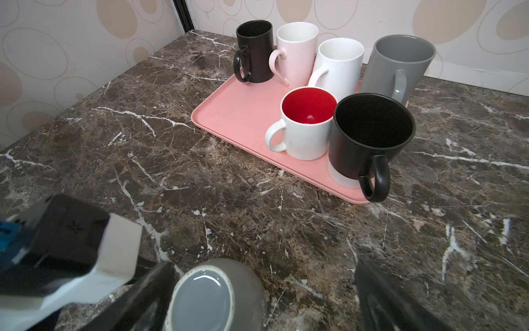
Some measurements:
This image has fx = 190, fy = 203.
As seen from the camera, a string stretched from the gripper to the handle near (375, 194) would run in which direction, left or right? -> right
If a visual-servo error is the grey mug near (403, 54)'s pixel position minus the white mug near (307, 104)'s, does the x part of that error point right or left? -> right
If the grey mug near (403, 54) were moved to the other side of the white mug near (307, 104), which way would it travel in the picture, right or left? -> left
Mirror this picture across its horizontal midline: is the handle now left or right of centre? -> right
